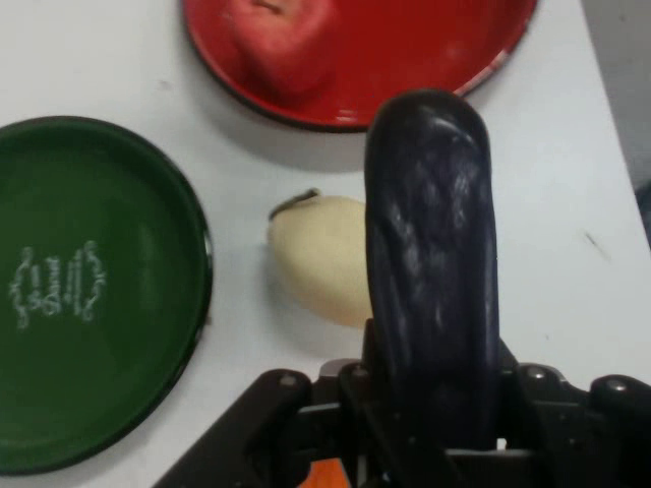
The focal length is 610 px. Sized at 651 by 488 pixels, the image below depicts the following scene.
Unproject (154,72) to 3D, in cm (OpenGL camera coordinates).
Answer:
(-12.4, 12.3, -44.7)

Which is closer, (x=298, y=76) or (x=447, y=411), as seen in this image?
(x=447, y=411)

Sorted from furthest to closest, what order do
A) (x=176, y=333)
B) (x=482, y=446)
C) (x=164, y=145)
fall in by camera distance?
(x=164, y=145) > (x=176, y=333) > (x=482, y=446)

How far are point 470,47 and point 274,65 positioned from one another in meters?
0.142

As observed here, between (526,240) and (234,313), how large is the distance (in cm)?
19.2

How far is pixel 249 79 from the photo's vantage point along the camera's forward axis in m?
0.409

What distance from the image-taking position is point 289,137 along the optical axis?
0.424m

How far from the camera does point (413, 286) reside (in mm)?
145

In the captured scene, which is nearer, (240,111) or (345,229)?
(345,229)

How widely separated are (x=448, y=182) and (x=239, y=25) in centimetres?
27.3

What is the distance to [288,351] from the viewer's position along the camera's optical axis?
0.383 m

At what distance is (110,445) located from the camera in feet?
1.193

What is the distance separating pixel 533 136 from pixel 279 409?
1.115 ft

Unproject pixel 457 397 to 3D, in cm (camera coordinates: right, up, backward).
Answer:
(3.1, -3.6, -14.4)

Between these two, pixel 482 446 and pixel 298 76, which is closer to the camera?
pixel 482 446

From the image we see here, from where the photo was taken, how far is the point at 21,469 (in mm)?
357

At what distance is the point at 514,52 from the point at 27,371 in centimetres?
38.4

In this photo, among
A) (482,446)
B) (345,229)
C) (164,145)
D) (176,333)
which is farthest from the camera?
(164,145)

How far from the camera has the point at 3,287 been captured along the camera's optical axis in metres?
0.407

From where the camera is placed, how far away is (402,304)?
0.145 metres

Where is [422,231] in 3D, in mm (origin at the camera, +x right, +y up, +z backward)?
(23, 3, -146)

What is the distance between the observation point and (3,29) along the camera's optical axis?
46.6cm

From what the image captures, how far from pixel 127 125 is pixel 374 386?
35.6 cm
